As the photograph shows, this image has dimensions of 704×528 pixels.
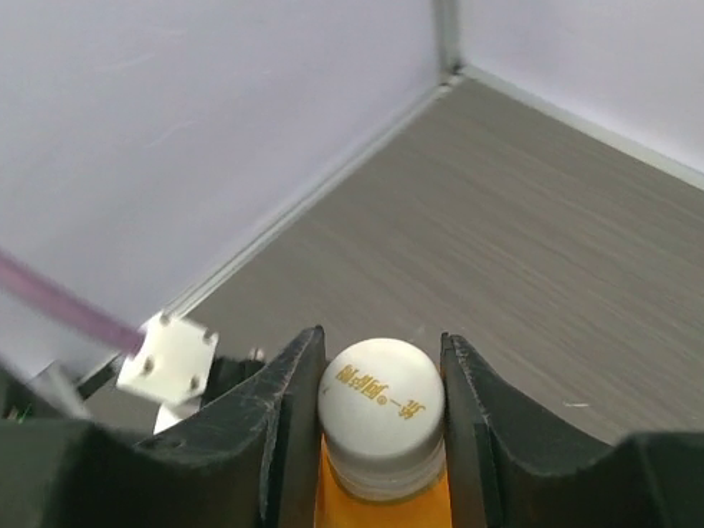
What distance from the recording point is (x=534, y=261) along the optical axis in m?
0.657

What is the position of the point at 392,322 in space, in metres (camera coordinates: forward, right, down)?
(0.653, 0.047, 0.068)

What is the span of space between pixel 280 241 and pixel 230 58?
0.763 feet

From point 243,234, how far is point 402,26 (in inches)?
14.93

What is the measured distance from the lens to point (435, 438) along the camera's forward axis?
0.122 m

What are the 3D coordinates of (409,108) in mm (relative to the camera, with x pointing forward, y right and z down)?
(873, 90, -241)

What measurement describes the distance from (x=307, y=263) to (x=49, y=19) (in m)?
0.366

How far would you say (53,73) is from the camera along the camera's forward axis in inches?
21.59

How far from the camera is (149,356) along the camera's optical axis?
14.2 cm

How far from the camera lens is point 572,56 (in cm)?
73.5

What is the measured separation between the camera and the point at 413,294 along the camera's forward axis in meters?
0.667

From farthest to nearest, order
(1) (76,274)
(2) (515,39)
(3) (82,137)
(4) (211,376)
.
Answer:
1. (2) (515,39)
2. (1) (76,274)
3. (3) (82,137)
4. (4) (211,376)

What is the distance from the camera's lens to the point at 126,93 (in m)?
0.605

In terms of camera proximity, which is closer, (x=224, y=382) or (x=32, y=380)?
(x=224, y=382)

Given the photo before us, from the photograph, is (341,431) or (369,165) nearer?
(341,431)

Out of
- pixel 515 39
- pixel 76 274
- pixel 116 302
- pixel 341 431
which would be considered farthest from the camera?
pixel 515 39

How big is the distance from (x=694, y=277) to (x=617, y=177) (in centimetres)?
16.8

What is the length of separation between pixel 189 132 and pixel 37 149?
6.43 inches

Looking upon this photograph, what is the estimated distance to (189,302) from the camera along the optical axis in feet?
2.474

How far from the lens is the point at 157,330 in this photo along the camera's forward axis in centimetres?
14.6

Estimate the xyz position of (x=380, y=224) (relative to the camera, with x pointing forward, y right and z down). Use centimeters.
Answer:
(73.8, 3.8, -5.1)

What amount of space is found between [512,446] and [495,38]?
85.1 cm

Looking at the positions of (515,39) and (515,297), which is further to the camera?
(515,39)
